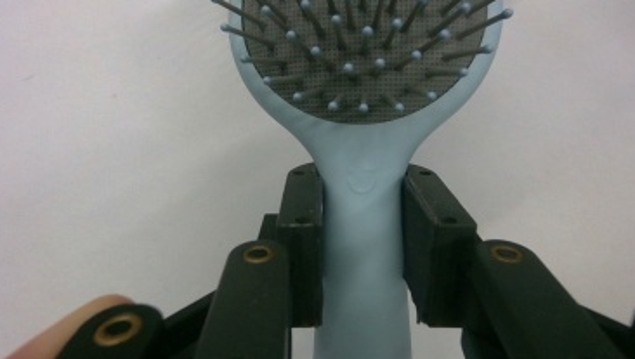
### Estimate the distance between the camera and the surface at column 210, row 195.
It's about 0.192 meters away.

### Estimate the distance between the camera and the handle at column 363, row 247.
It's about 0.090 meters away.

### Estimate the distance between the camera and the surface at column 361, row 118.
It's about 0.090 meters away.

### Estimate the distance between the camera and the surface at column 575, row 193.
It's about 0.189 meters away.

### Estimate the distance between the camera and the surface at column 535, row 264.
It's about 0.066 meters away.

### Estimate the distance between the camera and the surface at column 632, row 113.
It's about 0.206 meters away.

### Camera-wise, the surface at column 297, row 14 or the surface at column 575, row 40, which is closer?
The surface at column 297, row 14 is nearer.

